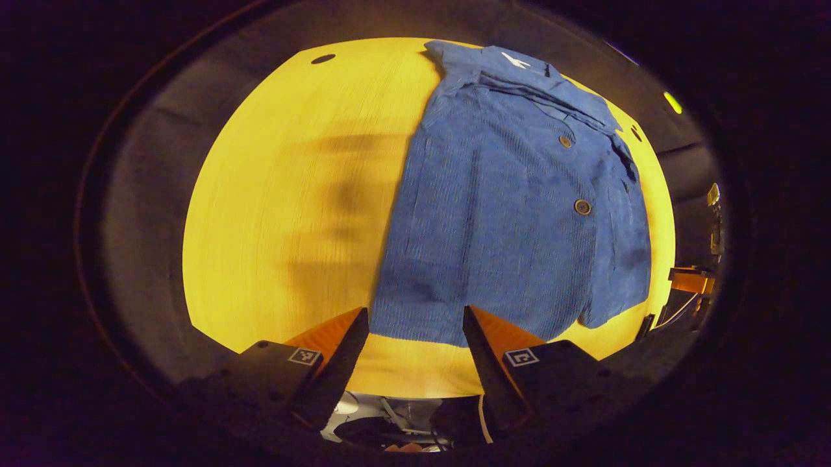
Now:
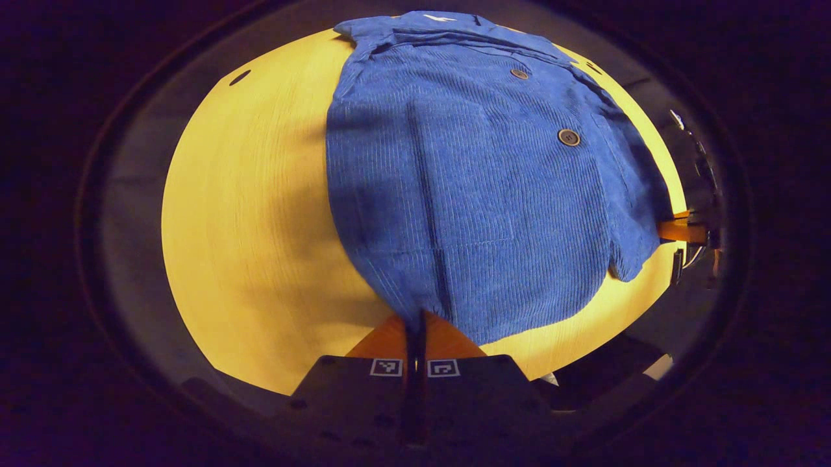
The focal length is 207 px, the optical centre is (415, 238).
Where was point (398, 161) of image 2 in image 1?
[454, 197]
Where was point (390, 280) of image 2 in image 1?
[424, 275]
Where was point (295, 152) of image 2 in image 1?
[375, 157]
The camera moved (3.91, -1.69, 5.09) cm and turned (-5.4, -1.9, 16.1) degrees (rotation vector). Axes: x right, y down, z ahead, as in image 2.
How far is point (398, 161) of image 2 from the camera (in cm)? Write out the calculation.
In image 1: (454, 197)
Lens distortion: too large to triangulate
Depth by eye ≈ 13.8 cm
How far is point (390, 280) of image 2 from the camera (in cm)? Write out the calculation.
In image 1: (424, 275)
Lens distortion: small
Corrected for the turn = (424, 275) rotated by (5.4, 1.9, -16.1) degrees = (438, 251)
Disparity in x = 438 − 390 = 48 px
Pixels from centre = 438 − 415 = 23 px
Depth = (focal length × move right − pixels from centre × move ahead) / disparity = (207 × 3.91 − 23 × 5.09) / 48 = (809.37 − 117.07) / 48 = 692.3 / 48 = 14.4 cm
